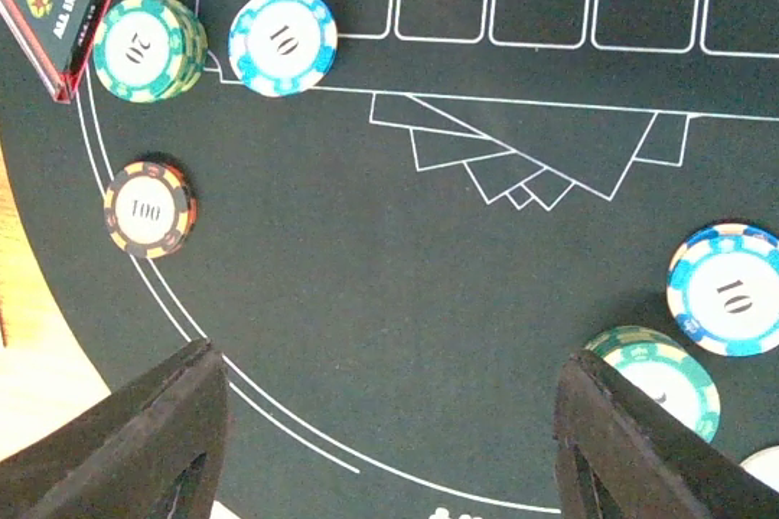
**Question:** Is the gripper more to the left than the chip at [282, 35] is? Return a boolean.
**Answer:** False

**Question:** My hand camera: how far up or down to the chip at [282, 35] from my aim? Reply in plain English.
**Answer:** 2.9 centimeters up.

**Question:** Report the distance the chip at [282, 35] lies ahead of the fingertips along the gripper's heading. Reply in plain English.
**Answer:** 14.0 centimeters or so.

